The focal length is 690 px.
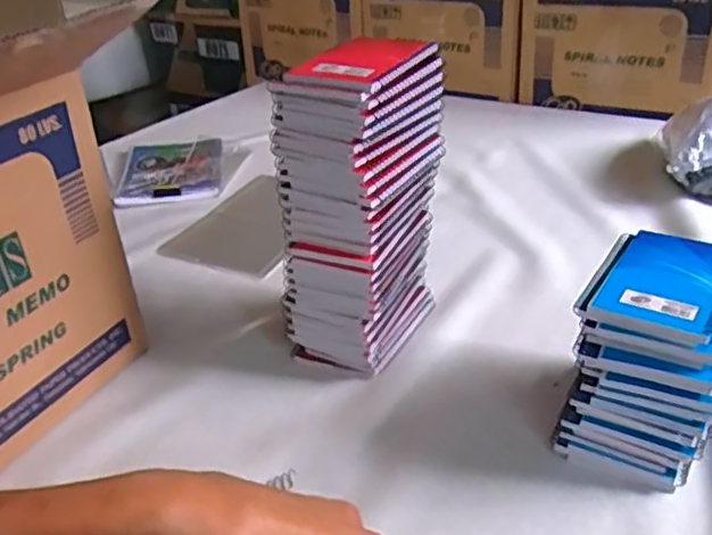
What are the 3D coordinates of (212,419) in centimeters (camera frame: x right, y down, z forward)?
(-13.3, 14.0, 63.3)

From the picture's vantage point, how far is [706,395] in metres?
0.487

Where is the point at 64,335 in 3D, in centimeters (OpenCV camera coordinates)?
(-26.3, 6.1, 62.0)

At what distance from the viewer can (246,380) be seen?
676 mm

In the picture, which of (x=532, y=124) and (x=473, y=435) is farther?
(x=532, y=124)

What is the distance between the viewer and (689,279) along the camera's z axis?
1.702 feet

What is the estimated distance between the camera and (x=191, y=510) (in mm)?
238

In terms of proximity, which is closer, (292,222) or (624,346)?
(624,346)

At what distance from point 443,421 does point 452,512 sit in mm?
96

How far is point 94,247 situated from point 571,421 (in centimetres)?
44.9

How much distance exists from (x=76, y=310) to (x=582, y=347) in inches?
17.36

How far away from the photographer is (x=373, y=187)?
1.849 ft

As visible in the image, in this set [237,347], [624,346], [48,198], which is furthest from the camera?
[237,347]

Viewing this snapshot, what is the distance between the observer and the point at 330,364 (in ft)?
2.231

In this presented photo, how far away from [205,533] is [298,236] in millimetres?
404

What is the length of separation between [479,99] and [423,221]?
78.7 cm

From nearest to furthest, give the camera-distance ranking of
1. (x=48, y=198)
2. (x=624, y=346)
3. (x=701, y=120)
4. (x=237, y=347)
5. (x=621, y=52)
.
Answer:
(x=624, y=346), (x=48, y=198), (x=237, y=347), (x=701, y=120), (x=621, y=52)

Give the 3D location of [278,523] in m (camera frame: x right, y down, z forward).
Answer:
(-0.029, 0.094, 0.252)

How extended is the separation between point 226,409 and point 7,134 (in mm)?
301

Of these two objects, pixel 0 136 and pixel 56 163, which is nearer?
pixel 0 136

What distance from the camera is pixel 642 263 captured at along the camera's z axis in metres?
0.544

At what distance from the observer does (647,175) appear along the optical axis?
1.008 m

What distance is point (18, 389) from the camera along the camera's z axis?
1.919ft
